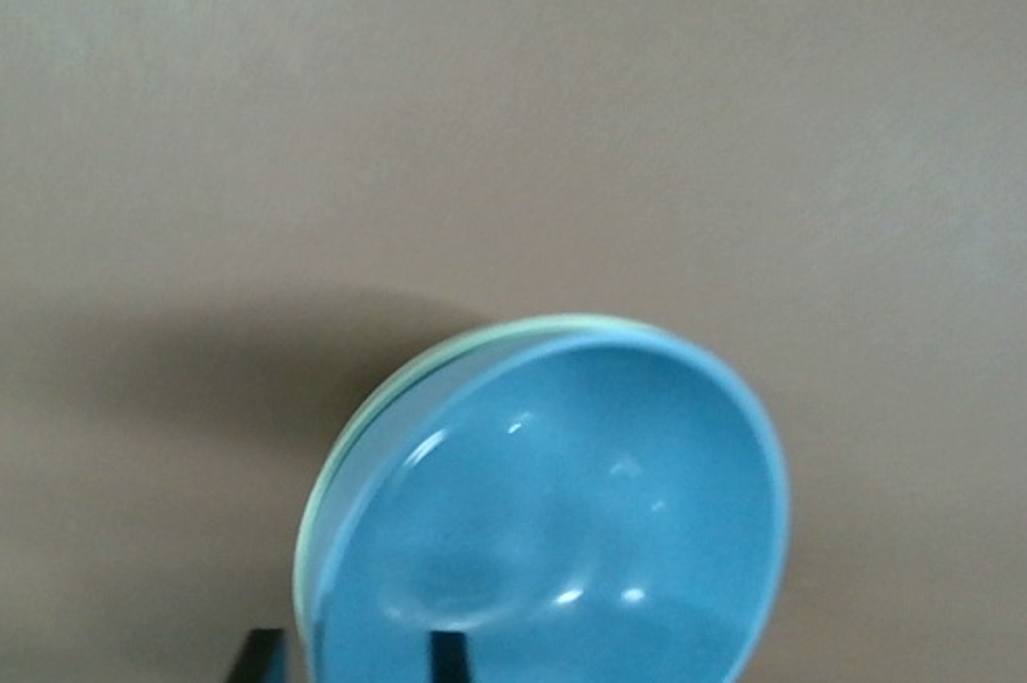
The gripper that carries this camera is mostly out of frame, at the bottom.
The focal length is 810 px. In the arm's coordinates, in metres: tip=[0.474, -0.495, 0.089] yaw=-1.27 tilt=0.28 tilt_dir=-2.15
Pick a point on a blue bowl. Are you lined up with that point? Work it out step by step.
Blue bowl: at (559, 490)
Where the gripper would land: (323, 509)
Error right in the picture ≈ 0.074 m
Error up in the picture ≈ -0.003 m
Picture right, in the arm's axes = (cos(yaw), sin(yaw)) = (cos(-1.27), sin(-1.27)) = (0.296, -0.955)
Picture up, in the arm's axes = (-sin(yaw), cos(yaw)) = (0.955, 0.296)
Move = error right * picture right + error up * picture up = 0.074 * (0.296, -0.955) + (-0.003) * (0.955, 0.296) = (0.019, -0.072) m
New position = tip + move = (0.474, -0.495) + (0.019, -0.072) = (0.493, -0.567) m
Distance to move = sqrt(0.019^2 + (-0.072)^2) = 0.074 m
Lined up (within 0.02 m)? 0.074 >= 0.02, so no
